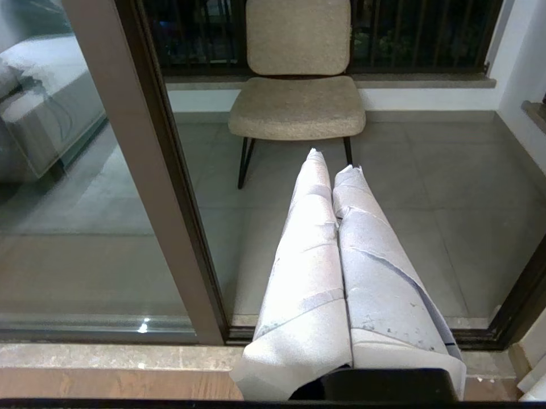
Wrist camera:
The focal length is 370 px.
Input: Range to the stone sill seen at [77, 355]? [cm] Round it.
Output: 121cm
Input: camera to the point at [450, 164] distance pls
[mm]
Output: 1854mm
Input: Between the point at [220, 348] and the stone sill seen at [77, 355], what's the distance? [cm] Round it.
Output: 45cm
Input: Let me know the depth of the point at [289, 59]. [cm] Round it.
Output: 190cm
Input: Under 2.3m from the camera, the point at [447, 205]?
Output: yes
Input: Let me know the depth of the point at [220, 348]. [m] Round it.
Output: 1.21m
